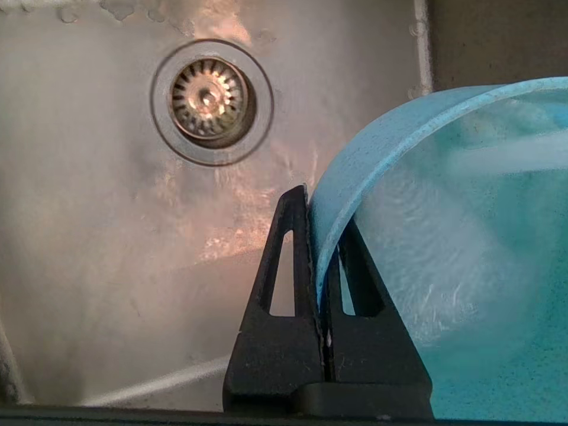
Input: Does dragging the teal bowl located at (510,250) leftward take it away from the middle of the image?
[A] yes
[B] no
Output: [B]
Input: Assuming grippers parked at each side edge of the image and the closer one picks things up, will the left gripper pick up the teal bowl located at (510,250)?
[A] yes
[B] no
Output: [B]
